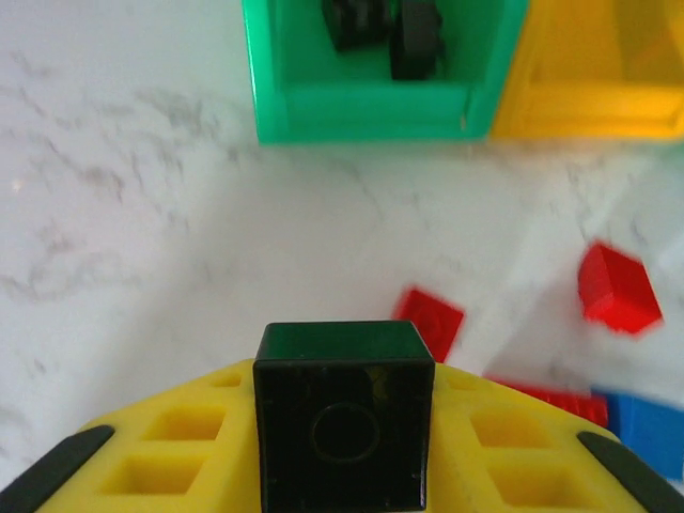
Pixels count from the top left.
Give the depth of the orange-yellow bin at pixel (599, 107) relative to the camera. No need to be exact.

approximately 22 cm

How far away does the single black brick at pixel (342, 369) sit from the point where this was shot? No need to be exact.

approximately 7 cm

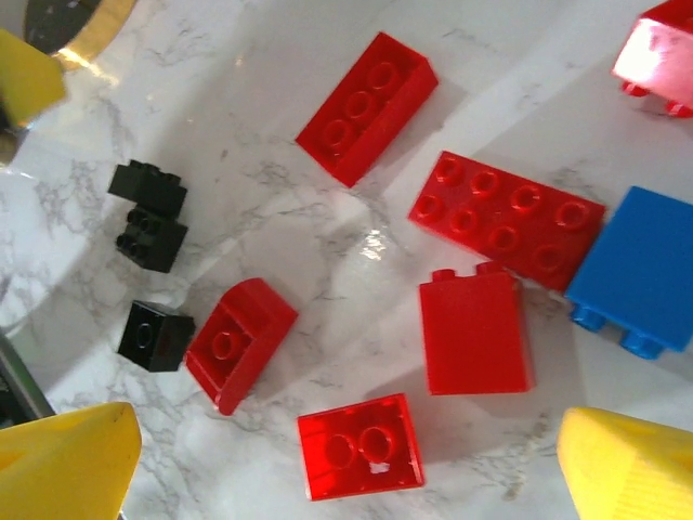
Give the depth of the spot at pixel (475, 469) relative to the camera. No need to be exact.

approximately 16 cm

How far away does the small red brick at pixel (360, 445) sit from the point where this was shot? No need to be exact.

approximately 16 cm

